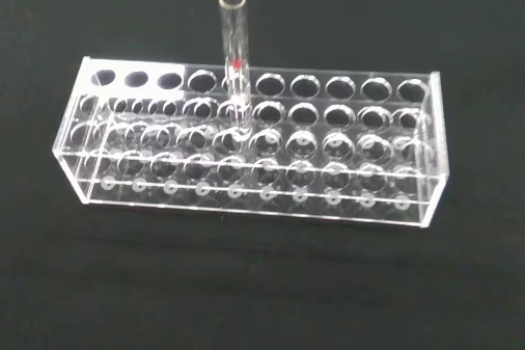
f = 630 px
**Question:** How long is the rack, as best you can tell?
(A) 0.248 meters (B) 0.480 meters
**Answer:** (A)

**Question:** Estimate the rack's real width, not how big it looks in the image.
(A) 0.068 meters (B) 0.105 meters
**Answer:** (B)

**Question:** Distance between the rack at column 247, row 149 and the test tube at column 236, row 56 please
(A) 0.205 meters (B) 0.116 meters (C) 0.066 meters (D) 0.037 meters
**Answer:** (C)

